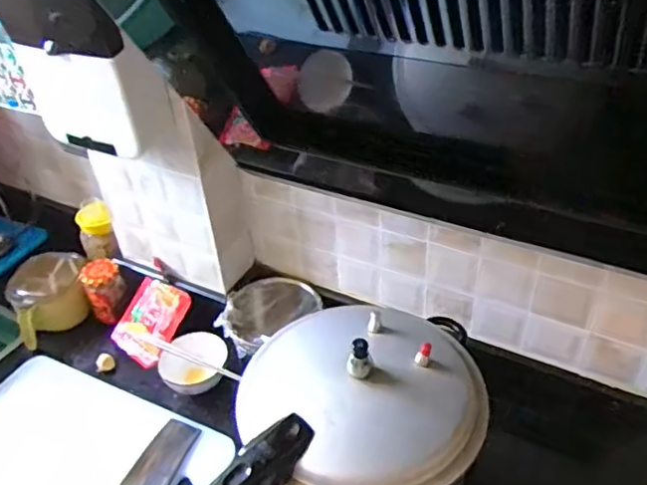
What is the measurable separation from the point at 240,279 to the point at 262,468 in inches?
18.77

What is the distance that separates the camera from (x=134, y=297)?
106.4 cm

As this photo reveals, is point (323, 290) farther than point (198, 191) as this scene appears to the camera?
Yes

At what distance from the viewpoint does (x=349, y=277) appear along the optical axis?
0.971m

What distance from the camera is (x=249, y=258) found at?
1.027m

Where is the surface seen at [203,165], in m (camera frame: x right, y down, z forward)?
(-0.174, -0.111, 0.867)

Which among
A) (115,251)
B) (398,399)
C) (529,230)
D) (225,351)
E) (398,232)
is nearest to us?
(398,399)

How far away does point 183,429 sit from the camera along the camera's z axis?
89.9 cm

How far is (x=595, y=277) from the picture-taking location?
0.769 meters

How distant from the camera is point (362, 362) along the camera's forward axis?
0.635 m

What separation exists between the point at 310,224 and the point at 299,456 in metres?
0.442

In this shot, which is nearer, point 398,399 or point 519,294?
point 398,399

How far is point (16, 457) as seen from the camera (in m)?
0.995

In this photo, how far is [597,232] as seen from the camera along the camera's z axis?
0.750 m

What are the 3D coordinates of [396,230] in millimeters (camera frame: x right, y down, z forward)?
(106, -17, 872)

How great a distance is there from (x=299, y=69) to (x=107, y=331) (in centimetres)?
62.6

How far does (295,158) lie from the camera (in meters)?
1.057

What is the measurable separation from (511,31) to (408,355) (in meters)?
0.404

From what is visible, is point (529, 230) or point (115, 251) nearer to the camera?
point (529, 230)

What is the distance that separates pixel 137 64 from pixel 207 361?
47.2 cm

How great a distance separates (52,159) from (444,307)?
87.3 cm

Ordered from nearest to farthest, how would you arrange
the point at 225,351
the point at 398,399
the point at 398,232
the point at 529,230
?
1. the point at 398,399
2. the point at 529,230
3. the point at 398,232
4. the point at 225,351

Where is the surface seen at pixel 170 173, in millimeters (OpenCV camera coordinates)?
(-229, -103, 895)
